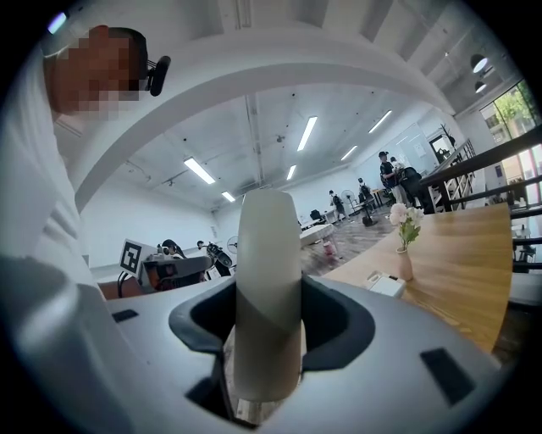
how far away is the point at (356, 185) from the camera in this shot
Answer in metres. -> 5.60
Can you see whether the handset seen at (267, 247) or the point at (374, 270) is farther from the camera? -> point at (374, 270)
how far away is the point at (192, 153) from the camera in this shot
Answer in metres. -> 2.57
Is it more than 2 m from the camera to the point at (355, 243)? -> Yes.
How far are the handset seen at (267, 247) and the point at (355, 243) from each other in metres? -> 3.40
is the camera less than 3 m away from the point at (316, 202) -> No.
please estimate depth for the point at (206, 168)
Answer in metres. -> 3.36
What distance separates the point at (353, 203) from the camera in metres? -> 5.52
